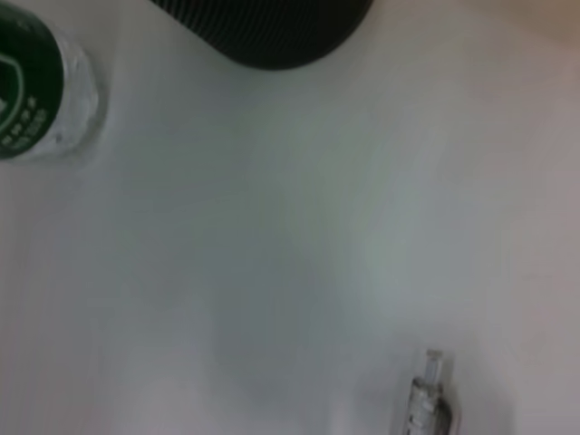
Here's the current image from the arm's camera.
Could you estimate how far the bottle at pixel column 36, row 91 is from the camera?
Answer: 18.9 centimetres
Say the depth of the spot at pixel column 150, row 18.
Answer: 22.6 centimetres
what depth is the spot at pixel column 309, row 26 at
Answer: 17.9 centimetres
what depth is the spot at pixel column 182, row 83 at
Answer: 22.3 centimetres
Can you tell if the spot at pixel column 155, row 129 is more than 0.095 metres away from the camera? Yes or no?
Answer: Yes
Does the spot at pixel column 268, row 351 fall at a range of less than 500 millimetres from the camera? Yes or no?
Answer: Yes
